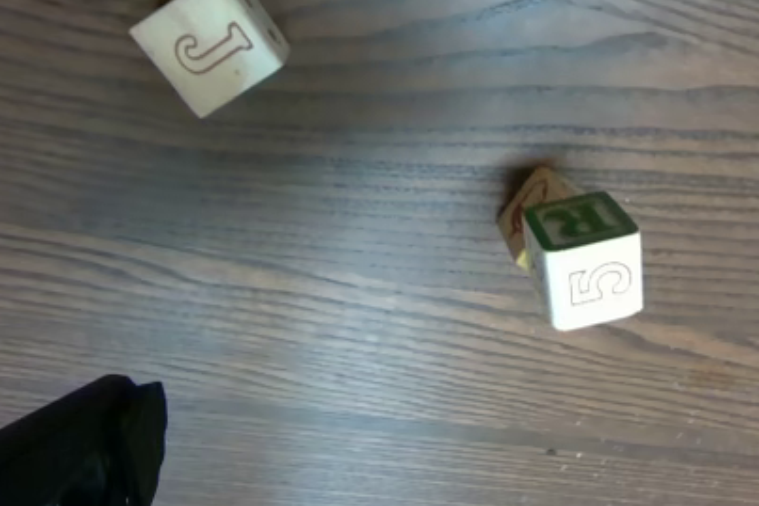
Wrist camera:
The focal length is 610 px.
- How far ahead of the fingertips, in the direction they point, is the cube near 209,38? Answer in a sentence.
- The fingertips would come level with the cube near 209,38 after a forward move of 9.9 cm.
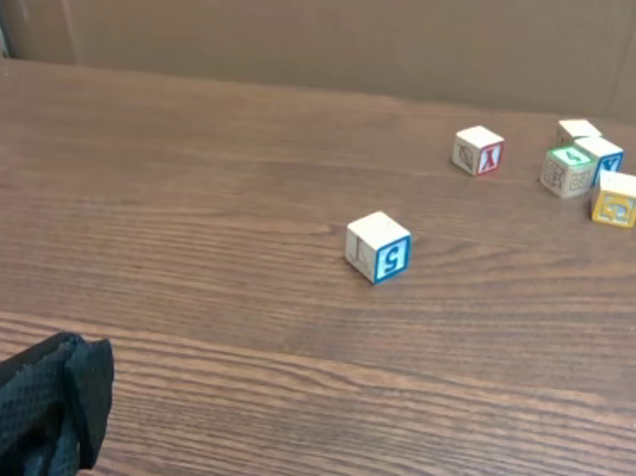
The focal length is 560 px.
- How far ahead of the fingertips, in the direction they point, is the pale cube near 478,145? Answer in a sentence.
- The fingertips would come level with the pale cube near 478,145 after a forward move of 35.8 cm.
